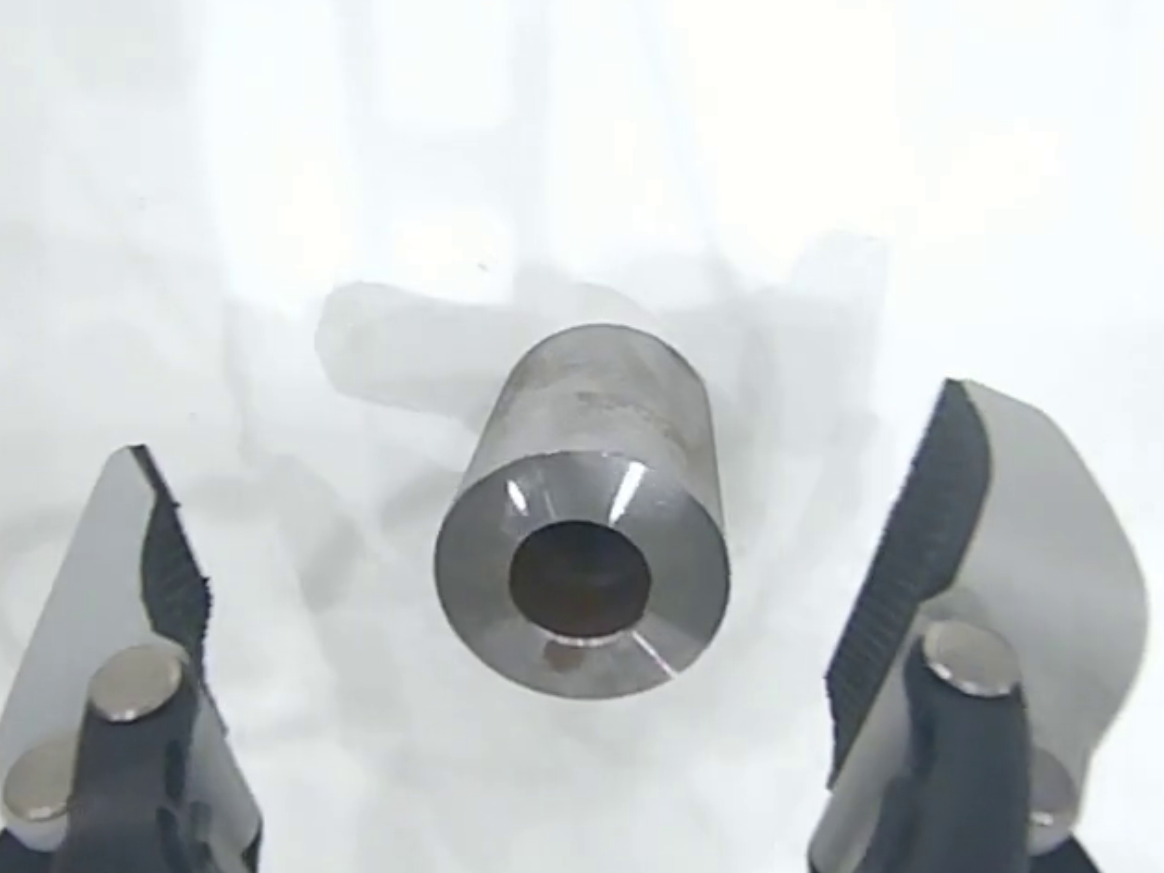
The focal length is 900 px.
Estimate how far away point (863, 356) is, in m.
0.147
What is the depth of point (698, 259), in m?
0.144
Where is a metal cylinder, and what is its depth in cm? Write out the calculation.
Location: (585, 533)
Endpoints: (448, 511), (720, 511)
Apparent size = 720 - 448 = 272 px
Actual size ≈ 3.3 cm
Distance = focal length * actual size / apparent size = 900 * 3.3 / 272 = 10.9 cm
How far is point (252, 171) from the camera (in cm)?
14.7
